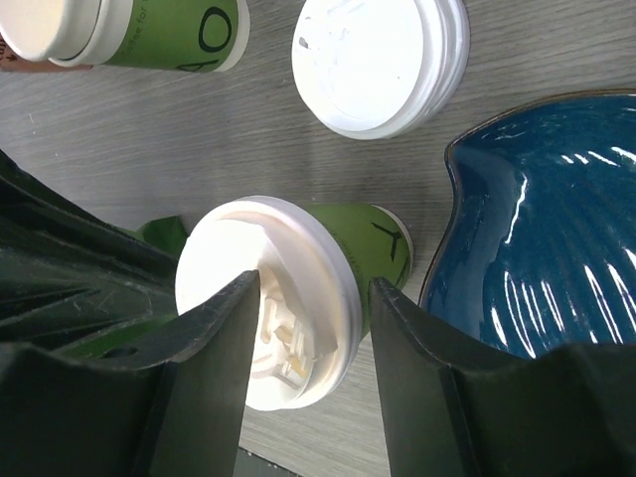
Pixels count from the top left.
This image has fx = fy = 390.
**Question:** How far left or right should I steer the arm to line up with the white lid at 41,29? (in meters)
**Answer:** 0.130 m left

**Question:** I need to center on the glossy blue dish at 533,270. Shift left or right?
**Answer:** right

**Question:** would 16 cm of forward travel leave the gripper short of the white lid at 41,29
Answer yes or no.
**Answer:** no

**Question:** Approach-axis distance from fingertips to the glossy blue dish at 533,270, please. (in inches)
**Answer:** 1.1 in

